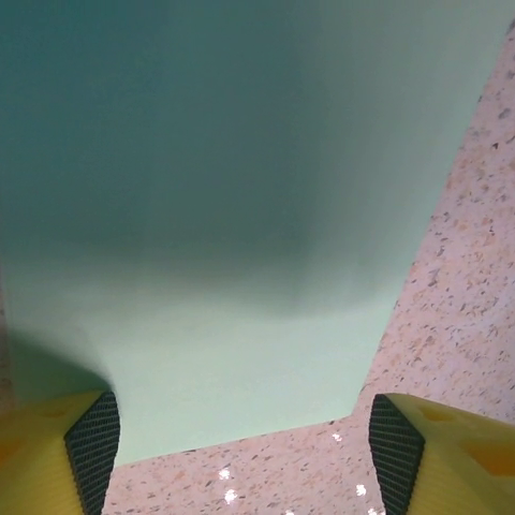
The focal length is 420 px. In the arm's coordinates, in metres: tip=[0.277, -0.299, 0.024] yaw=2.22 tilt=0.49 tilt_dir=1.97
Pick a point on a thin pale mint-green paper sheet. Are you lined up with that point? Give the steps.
Thin pale mint-green paper sheet: pixel (218, 172)
Where the gripper would land: (218, 367)
Gap right in the picture ~ 0.002 m
Gap up in the picture ~ 0.050 m
Picture right, in the arm's axes = (cos(yaw), sin(yaw)) = (cos(2.22), sin(2.22)) = (-0.605, 0.797)
Picture up, in the arm's axes = (-sin(yaw), cos(yaw)) = (-0.797, -0.605)
Move = gap right * picture right + gap up * picture up = 0.002 * (-0.605, 0.797) + 0.050 * (-0.797, -0.605) = (-0.041, -0.029) m
Goal = tip + move = (0.277, -0.299) + (-0.041, -0.029) = (0.236, -0.328) m
Length of the move = sqrt((-0.041)**2 + (-0.029)**2) = 0.050 m
Lined up (within 0.02 m)? 0.050 >= 0.02, so no
